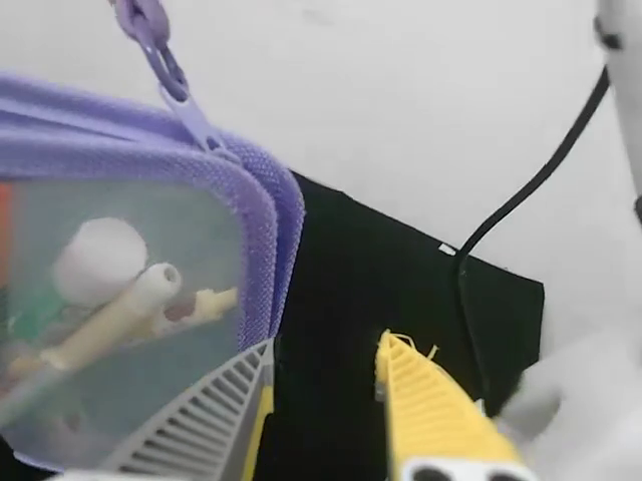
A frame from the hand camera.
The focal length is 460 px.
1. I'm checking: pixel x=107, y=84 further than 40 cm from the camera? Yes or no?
yes
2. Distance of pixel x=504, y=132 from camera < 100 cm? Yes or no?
yes
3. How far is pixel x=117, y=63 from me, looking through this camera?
78.3 cm
